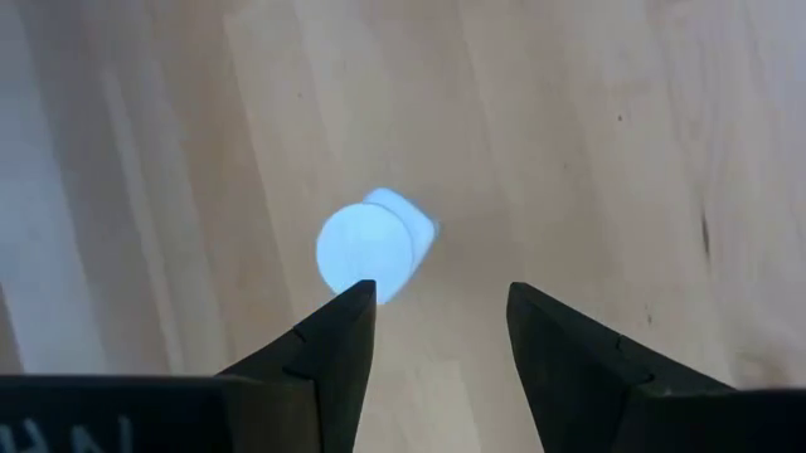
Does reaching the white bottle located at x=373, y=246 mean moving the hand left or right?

Left.

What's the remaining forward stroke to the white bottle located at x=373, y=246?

5.0 cm.

